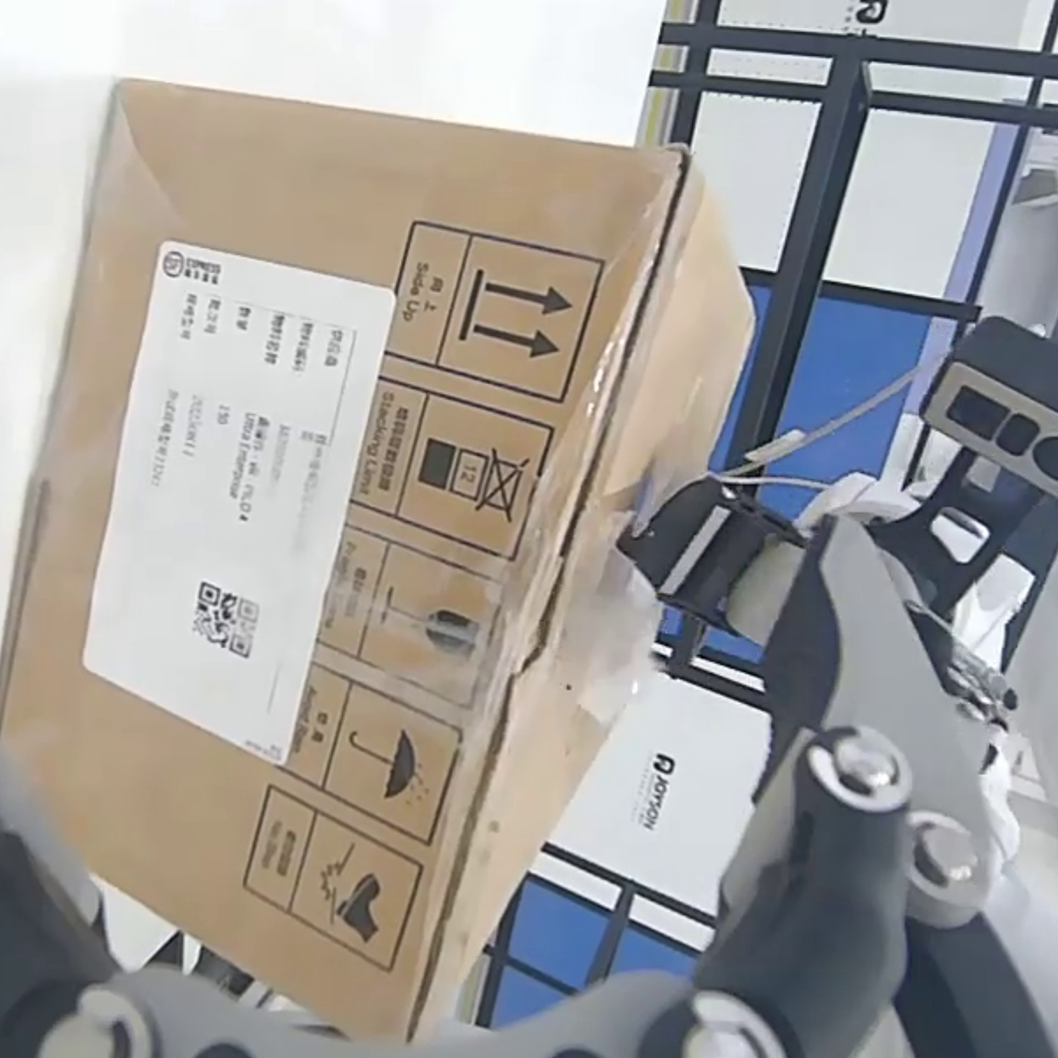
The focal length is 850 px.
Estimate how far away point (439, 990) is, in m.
0.232
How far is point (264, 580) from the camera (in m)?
0.221
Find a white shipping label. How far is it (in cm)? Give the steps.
Pixel: (254, 372)
Opposite edges: (181, 716), (280, 264)
Size in the image = sqrt((280 - 181)^2 + (716 - 264)^2) = 463 px
Physical size: about 12.7 cm
Distance from the camera = focal length * physical size / size in the image = 850 * 12.7 / 463 = 23.3 cm
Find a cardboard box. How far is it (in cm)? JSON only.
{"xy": [333, 631], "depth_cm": 21.5}
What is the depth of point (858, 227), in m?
2.643
